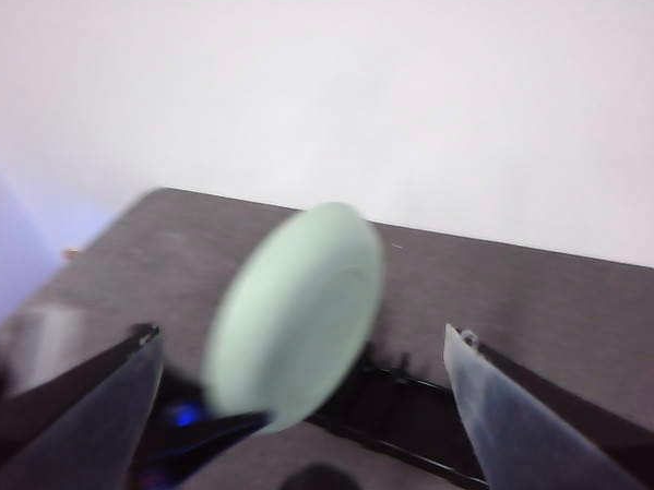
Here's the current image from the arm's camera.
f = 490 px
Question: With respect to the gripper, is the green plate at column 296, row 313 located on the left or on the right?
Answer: left

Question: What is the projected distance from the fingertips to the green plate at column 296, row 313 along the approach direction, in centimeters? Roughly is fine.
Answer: 20

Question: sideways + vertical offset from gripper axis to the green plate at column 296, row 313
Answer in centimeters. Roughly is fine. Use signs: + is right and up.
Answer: -1, -11

